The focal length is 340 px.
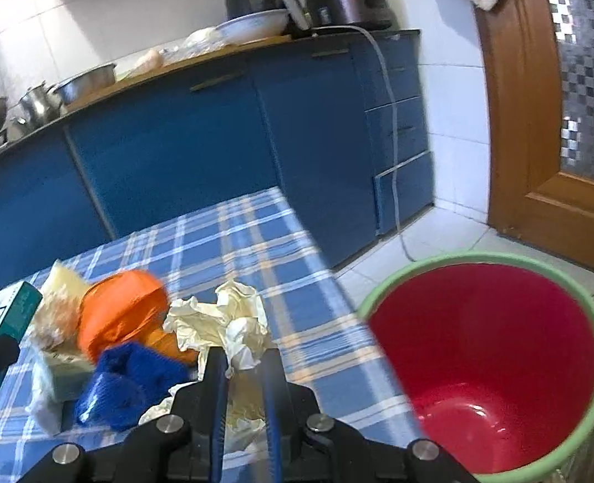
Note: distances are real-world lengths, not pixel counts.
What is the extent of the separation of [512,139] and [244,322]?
1.221 meters

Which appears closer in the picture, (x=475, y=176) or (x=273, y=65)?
(x=273, y=65)

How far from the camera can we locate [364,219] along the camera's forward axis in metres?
1.217

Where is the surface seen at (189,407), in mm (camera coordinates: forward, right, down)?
(80, -28, 44)

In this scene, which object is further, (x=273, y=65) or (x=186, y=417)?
(x=273, y=65)

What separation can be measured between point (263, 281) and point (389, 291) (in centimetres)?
12.5

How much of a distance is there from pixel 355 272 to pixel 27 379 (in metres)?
1.074

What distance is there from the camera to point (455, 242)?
4.067ft

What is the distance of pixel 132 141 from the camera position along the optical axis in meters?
0.661

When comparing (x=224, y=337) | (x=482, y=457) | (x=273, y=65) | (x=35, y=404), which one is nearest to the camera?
(x=224, y=337)

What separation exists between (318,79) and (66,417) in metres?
0.972

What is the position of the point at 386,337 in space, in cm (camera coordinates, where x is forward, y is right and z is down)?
(33.7, 9.6, 9.7)

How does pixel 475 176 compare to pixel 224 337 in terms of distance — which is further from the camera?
pixel 475 176

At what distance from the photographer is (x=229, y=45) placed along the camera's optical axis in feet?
2.634

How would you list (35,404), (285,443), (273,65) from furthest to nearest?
(273,65) → (35,404) → (285,443)

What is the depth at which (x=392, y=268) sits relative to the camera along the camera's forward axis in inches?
46.57

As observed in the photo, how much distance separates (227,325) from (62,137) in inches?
26.55

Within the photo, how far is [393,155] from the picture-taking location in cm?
121.2

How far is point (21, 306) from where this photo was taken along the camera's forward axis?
15.9cm

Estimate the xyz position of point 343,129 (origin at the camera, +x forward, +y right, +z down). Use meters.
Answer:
(1.025, 0.153, -0.349)

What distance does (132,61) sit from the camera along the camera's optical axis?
3.286ft

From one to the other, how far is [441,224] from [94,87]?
1.350 metres

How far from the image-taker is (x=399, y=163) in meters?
1.246
